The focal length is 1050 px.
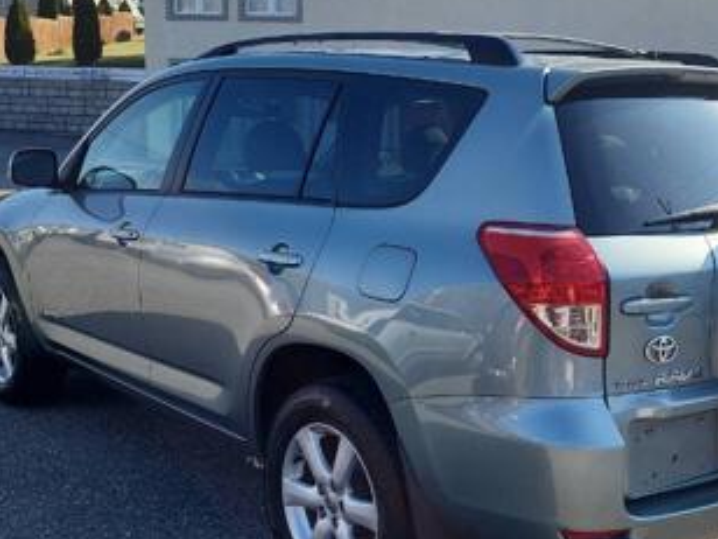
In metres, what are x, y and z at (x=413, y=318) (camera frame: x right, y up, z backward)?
(0.16, -0.14, -2.99)

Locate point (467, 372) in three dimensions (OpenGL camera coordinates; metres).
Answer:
(0.30, -0.28, -2.84)

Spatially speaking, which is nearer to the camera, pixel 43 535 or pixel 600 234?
pixel 600 234

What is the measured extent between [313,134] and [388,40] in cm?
60

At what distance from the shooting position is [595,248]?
108 inches

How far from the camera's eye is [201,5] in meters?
22.9

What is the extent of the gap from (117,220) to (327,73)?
1.30 m

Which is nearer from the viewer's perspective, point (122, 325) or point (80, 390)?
point (122, 325)

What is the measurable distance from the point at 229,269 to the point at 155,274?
1.91ft

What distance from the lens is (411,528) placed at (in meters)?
3.13

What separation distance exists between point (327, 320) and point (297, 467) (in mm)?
593

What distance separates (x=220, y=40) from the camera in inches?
894

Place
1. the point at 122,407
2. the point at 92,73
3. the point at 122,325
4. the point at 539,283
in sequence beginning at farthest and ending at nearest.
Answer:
the point at 92,73
the point at 122,407
the point at 122,325
the point at 539,283

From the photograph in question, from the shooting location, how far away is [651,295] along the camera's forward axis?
9.13 ft

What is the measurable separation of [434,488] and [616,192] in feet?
3.24

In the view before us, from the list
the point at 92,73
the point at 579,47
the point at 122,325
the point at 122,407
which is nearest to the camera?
the point at 579,47

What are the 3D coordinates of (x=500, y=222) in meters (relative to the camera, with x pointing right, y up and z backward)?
(0.39, 0.13, -2.85)

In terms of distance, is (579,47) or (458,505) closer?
(458,505)

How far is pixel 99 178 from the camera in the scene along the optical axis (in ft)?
16.1

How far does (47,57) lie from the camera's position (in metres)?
45.9

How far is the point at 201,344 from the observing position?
4.00 meters

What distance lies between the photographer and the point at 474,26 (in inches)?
824

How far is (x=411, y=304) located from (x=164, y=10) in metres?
21.3
